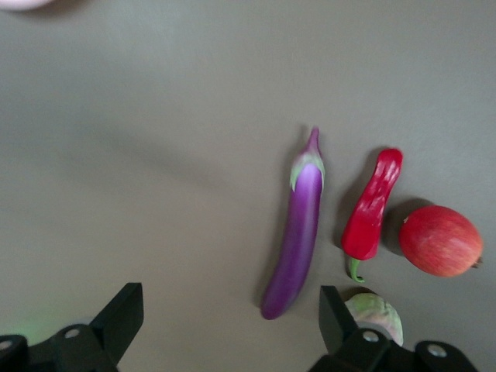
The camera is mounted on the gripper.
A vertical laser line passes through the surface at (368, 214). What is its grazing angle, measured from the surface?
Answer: 76°
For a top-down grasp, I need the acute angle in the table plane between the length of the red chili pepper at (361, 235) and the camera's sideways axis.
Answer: 80°
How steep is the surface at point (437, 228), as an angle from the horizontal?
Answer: 42°
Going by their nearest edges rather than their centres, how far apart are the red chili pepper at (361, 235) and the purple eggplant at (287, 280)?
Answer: 33 mm
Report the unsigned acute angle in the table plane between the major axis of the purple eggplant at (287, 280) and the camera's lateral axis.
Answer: 80°
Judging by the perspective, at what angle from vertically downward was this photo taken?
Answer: 15°
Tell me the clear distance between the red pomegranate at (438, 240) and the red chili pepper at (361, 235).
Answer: 20 mm
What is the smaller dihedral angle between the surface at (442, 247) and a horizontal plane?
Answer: 23°
